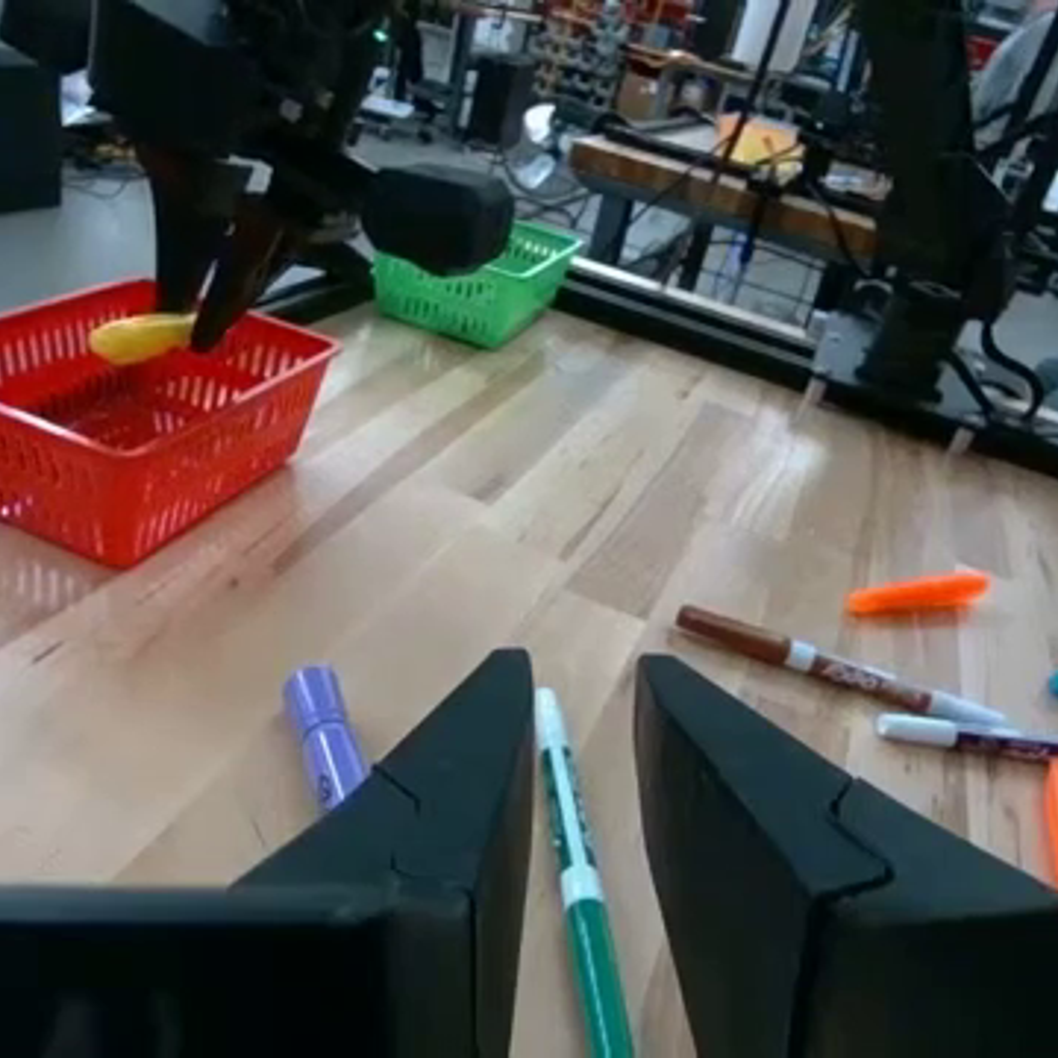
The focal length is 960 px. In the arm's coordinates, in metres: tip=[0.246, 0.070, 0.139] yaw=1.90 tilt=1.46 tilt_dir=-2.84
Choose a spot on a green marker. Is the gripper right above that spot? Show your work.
Green marker: at (577, 880)
Spot straight below the gripper: below the picture
Error right in the picture ≈ 0.036 m
Error up in the picture ≈ 0.103 m
Picture right, in the arm's axes = (cos(yaw), sin(yaw)) = (cos(1.90), sin(1.90)) = (-0.323, 0.946)
Picture up, in the arm's axes = (-sin(yaw), cos(yaw)) = (-0.946, -0.323)
Move = error right * picture right + error up * picture up = 0.036 * (-0.323, 0.946) + 0.103 * (-0.946, -0.323) = (-0.109, 0.001) m
Target = tip + move = (0.246, 0.070) + (-0.109, 0.001) = (0.137, 0.071) m
Distance to move = sqrt((-0.109)^2 + 0.001^2) = 0.109 m
Lined up (within 0.02 m)? 0.109 >= 0.02, so no
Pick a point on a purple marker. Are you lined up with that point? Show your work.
Purple marker: at (327, 733)
Spot straight below the gripper: below the picture
Error right in the picture ≈ -0.040 m
Error up in the picture ≈ 0.137 m
Picture right, in the arm's axes = (cos(yaw), sin(yaw)) = (cos(1.90), sin(1.90)) = (-0.323, 0.946)
Picture up, in the arm's axes = (-sin(yaw), cos(yaw)) = (-0.946, -0.323)
Move = error right * picture right + error up * picture up = -0.040 * (-0.323, 0.946) + 0.137 * (-0.946, -0.323) = (-0.117, -0.082) m
Target = tip + move = (0.246, 0.070) + (-0.117, -0.082) = (0.129, -0.012) m
Distance to move = sqrt((-0.117)^2 + (-0.082)^2) = 0.143 m
Lined up (within 0.02 m)? 0.143 >= 0.02, so no
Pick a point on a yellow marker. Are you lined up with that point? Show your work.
Yellow marker: at (145, 336)
Spot straight below the gripper: below the picture
Error right in the picture ≈ -0.144 m
Error up in the picture ≈ 0.277 m
Picture right, in the arm's axes = (cos(yaw), sin(yaw)) = (cos(1.90), sin(1.90)) = (-0.323, 0.946)
Picture up, in the arm's axes = (-sin(yaw), cos(yaw)) = (-0.946, -0.323)
Move = error right * picture right + error up * picture up = -0.144 * (-0.323, 0.946) + 0.277 * (-0.946, -0.323) = (-0.216, -0.226) m
Target = tip + move = (0.246, 0.070) + (-0.216, -0.226) = (0.030, -0.156) m
Distance to move = sqrt((-0.216)^2 + (-0.226)^2) = 0.313 m
Lined up (within 0.02 m)? 0.313 >= 0.02, so no
